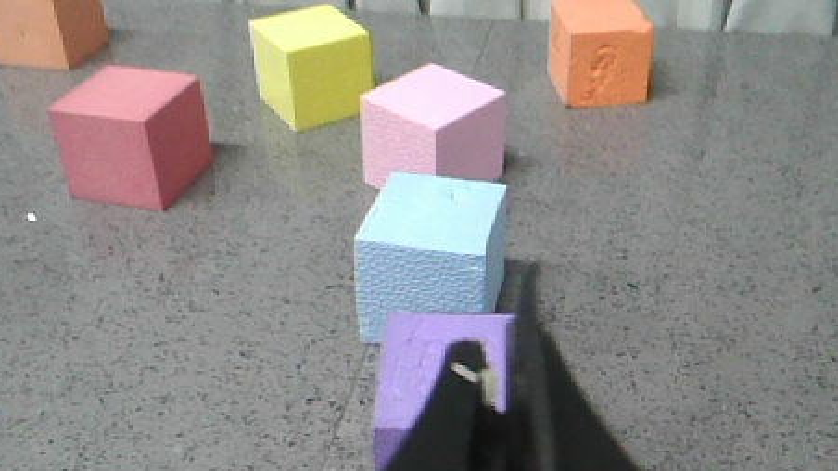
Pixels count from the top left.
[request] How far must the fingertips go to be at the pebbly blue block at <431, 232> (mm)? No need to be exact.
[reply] 297
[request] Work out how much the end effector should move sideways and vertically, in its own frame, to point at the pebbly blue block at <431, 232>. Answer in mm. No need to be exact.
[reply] 30 left, 106 down
